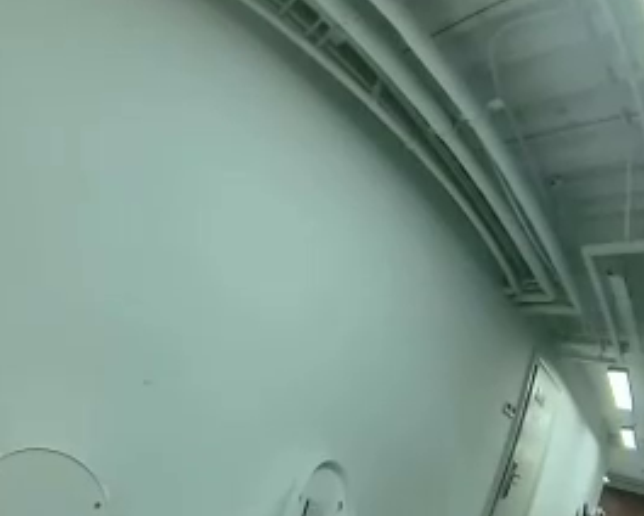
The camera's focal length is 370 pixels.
checking depth order, pixel [142, 480] or pixel [567, 276] nearer the camera?
Options: pixel [567, 276] | pixel [142, 480]

pixel [142, 480]

pixel [477, 161] or pixel [528, 278] nearer to camera
Options: pixel [477, 161] | pixel [528, 278]

pixel [477, 161]

Along the viewing direction, how far away is pixel [341, 45]?
Options: 0.55 m | 2.88 m | 0.96 m | 1.66 m

1.66 m

Depth-wise, which is further back, pixel [246, 320] or pixel [103, 264]?
Options: pixel [246, 320] | pixel [103, 264]

pixel [246, 320]

